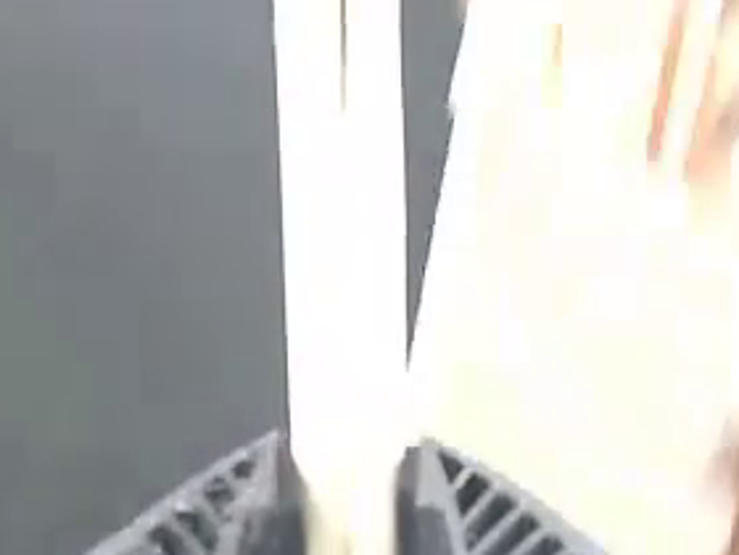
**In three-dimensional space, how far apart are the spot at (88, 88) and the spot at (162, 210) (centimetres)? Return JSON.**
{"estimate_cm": 6.3}

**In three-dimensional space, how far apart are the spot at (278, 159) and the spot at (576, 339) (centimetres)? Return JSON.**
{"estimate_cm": 19.4}

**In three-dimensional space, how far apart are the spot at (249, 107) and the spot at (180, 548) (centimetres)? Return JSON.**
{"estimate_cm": 34.3}

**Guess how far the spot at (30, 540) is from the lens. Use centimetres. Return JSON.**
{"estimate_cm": 32.9}

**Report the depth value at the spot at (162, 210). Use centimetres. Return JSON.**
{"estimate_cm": 40.4}

